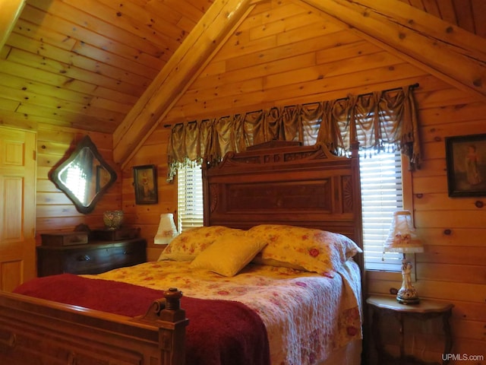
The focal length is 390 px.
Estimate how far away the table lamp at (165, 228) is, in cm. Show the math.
Edges: (172, 213), (163, 244)
Actual span ≈ 33.8 cm
Apparent span = √((172 − 163)² + (244 − 213)²) = 32 px
Depth = focal length × actual span ÷ apparent span = 390 × 33.8 ÷ 32 = 411.9 cm
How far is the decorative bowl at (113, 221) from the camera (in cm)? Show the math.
Edges: (103, 219), (123, 219)
Actual span ≈ 22.9 cm
Apparent span = 123 − 103 = 20 px
Depth = focal length × actual span ÷ apparent span = 390 × 22.9 ÷ 20 = 446.6 cm
